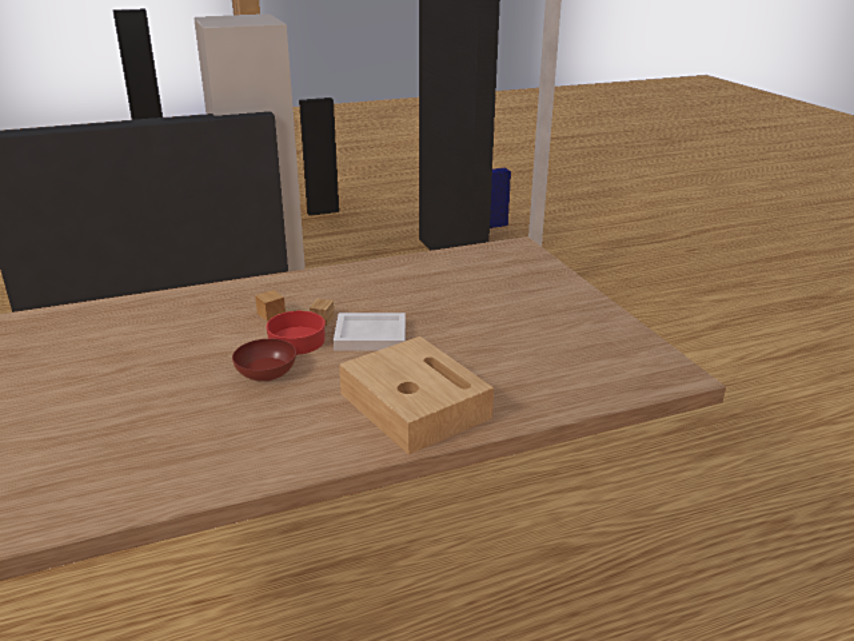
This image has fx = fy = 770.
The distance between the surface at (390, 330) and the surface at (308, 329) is 126 mm.
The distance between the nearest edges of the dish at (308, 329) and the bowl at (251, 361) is 6 mm.
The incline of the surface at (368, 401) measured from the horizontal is 90°.
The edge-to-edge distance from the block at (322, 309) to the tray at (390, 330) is 14 mm.
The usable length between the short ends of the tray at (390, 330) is 85 mm.
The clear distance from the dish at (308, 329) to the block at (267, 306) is 39 mm.
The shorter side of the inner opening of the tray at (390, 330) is 67 mm.
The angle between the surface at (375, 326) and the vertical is 88°.
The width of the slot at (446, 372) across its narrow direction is 17 mm.
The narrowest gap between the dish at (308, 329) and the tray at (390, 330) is 15 mm.
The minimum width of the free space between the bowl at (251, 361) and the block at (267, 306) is 106 mm.
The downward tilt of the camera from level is 28°.
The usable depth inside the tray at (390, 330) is 8 mm.
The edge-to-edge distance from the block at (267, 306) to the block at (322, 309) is 48 mm.
